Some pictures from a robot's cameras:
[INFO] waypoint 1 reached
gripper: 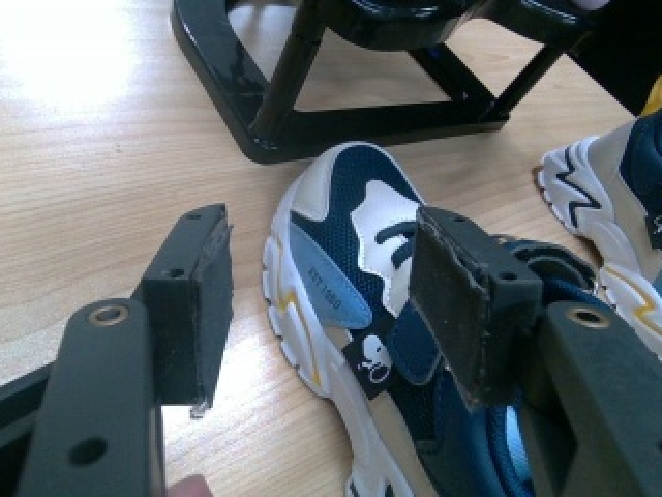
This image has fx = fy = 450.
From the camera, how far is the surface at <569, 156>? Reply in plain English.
I'd estimate 37.0 centimetres.
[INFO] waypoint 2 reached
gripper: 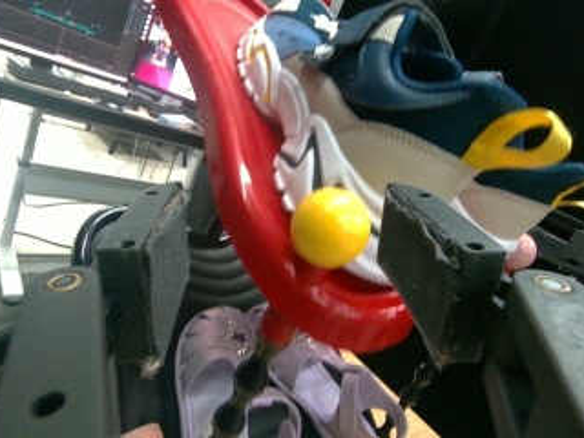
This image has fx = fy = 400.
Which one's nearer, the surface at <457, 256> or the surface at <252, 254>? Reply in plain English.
The surface at <457, 256>.
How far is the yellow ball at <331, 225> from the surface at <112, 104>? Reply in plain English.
Straight line: 153.8 centimetres.
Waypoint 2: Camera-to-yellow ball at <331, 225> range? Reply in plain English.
I'd say 15.3 centimetres.
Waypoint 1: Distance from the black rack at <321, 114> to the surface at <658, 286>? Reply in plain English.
My estimate is 24.6 centimetres.
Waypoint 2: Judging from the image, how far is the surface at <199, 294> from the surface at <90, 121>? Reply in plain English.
Around 77.1 centimetres.
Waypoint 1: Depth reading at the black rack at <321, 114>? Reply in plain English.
Approximately 29.2 centimetres.
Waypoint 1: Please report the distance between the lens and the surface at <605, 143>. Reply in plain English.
About 35.1 centimetres.
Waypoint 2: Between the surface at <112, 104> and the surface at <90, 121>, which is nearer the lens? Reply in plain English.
I'd say the surface at <90, 121>.
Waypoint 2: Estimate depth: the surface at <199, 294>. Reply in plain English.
38.2 centimetres.
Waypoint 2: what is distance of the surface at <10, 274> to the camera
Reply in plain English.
Close to 138.4 centimetres.
